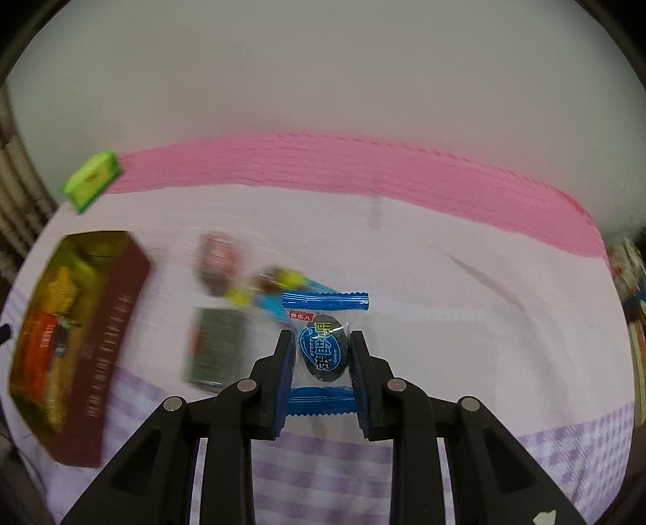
which one is more distant the point at (344, 314) or the point at (290, 136) Answer: the point at (290, 136)
Estimate the distance between the camera and the point at (499, 410). I need it in m. Answer: 0.138 meters
Depth of the point at (394, 389) from the viewer (m)? Answer: 0.074 meters
